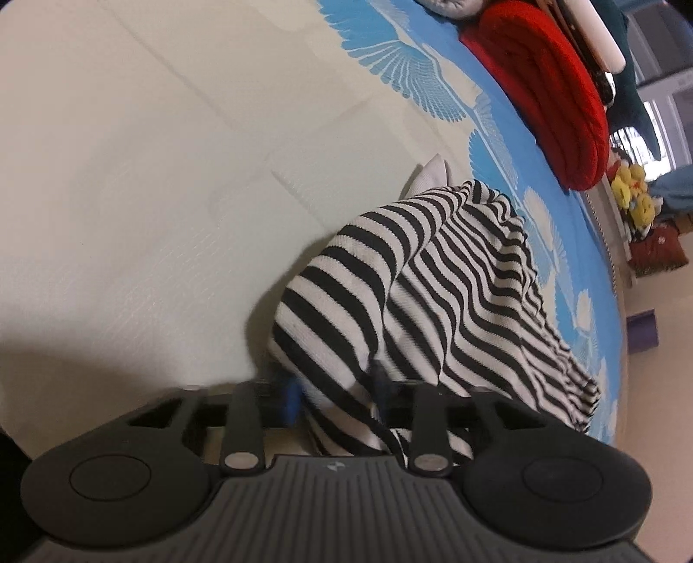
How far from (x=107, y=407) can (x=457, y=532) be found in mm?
137

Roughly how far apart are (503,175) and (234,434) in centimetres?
50.0

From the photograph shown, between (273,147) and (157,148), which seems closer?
(157,148)

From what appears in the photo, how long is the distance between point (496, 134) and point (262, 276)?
0.50 m

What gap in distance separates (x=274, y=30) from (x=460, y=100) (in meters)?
0.30

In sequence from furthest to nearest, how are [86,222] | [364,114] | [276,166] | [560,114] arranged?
[560,114] → [364,114] → [276,166] → [86,222]

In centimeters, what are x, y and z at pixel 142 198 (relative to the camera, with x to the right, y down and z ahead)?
(-9.8, -4.5, 13.3)

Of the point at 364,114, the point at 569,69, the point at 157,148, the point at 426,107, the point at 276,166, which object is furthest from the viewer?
the point at 569,69

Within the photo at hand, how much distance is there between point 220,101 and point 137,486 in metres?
0.20

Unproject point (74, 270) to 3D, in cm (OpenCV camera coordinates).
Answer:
(-12.0, -0.9, 10.8)

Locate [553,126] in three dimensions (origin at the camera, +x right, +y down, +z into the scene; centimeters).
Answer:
(55.8, -43.1, 63.0)

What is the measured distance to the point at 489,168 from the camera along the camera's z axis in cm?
39.3

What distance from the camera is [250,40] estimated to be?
192 mm

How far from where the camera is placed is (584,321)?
0.59m

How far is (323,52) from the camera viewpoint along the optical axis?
23.7 centimetres

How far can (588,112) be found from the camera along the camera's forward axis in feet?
1.72

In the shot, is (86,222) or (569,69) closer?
(86,222)

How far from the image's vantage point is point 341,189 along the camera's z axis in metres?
0.21

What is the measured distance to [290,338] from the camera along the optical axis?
13.1 centimetres

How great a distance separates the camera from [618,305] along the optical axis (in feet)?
3.68

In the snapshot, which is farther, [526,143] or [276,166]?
[526,143]

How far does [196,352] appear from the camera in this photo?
0.445ft

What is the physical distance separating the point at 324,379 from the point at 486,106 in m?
0.57
